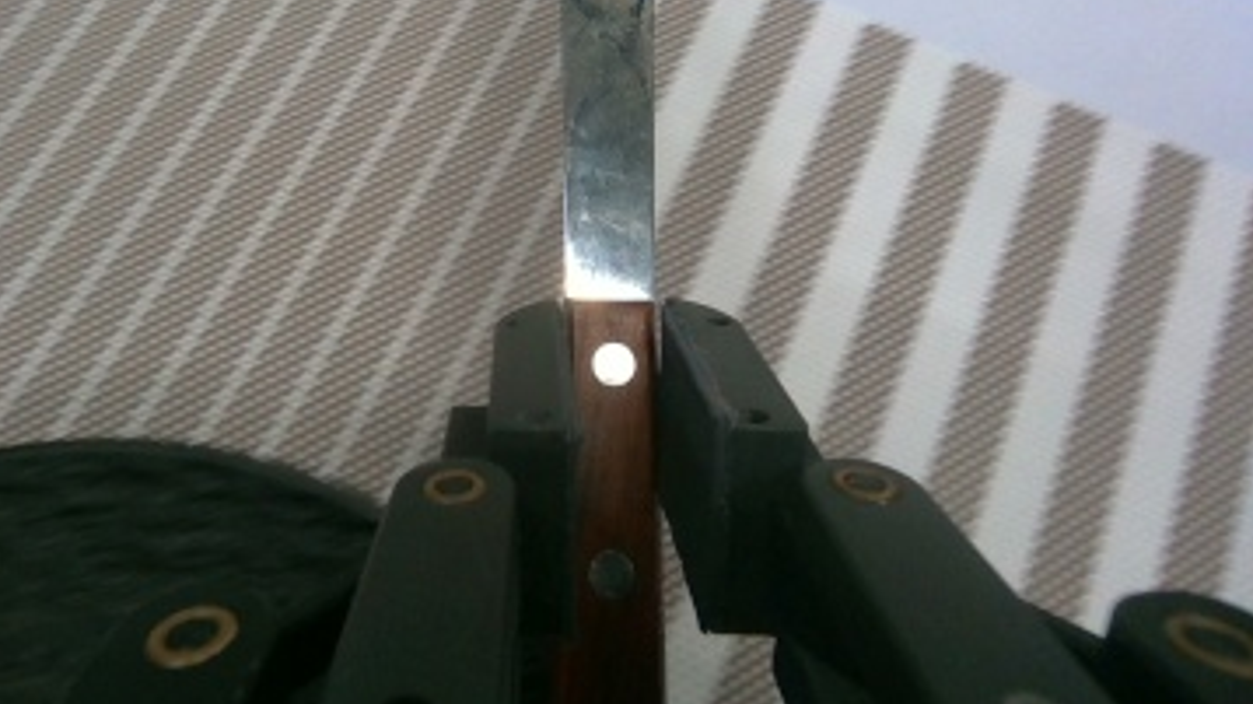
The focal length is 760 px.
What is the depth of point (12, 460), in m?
0.121
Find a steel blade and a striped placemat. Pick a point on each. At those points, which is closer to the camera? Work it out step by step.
Steel blade: pixel (607, 113), depth ≈ 9.7 cm
Striped placemat: pixel (239, 201), depth ≈ 15.7 cm
Comparison: 9.7 < 15.7
Answer: steel blade
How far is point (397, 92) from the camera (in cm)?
16.5
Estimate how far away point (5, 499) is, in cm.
12.1
